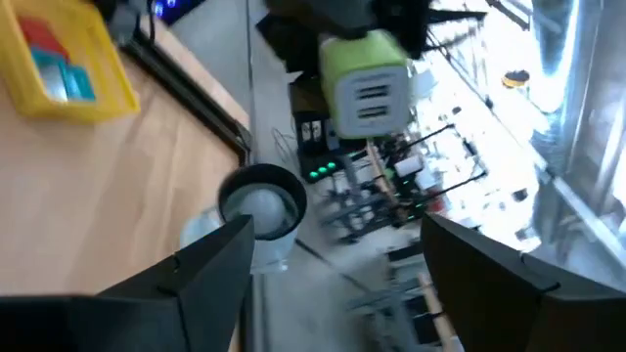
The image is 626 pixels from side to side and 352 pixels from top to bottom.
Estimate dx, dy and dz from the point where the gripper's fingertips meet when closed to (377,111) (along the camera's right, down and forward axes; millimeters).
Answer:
(15, -43, 17)

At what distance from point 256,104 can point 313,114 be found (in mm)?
3266

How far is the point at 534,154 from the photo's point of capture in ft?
11.85

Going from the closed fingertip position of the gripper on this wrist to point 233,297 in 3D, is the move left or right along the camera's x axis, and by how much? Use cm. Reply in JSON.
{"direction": "left", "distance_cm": 3.2}

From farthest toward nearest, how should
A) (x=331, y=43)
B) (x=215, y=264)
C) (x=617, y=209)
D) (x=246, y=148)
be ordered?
(x=617, y=209) → (x=246, y=148) → (x=331, y=43) → (x=215, y=264)

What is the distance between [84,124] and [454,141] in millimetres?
4164

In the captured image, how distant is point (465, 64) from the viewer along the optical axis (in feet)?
12.87

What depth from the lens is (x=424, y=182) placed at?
3.73 m

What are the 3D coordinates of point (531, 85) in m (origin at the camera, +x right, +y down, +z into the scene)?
(2.370, -0.955, 3.390)

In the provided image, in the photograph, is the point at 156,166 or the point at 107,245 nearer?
the point at 107,245

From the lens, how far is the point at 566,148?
335.5 cm

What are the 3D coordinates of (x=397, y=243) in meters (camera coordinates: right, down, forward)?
(1.149, 0.936, 4.248)

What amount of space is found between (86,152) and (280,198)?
23.8cm

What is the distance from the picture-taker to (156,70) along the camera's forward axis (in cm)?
55.7

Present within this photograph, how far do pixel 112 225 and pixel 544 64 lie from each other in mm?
3978

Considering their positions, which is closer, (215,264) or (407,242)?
(215,264)

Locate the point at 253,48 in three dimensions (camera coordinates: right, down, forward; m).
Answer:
(-0.751, -1.629, 4.097)

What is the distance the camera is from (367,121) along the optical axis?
12.8 centimetres

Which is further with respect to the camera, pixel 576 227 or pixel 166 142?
pixel 576 227

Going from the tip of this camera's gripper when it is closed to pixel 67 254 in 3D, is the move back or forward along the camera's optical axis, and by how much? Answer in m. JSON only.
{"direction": "forward", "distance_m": 0.196}

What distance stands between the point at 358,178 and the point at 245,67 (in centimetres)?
182.6

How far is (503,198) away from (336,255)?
2.15 metres

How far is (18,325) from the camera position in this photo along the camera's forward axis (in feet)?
0.12

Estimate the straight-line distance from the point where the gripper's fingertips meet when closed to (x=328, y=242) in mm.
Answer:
3497

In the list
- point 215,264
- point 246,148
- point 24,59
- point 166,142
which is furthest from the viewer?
point 246,148

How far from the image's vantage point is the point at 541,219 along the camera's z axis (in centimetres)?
373.0

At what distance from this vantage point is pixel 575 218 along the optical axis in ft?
11.59
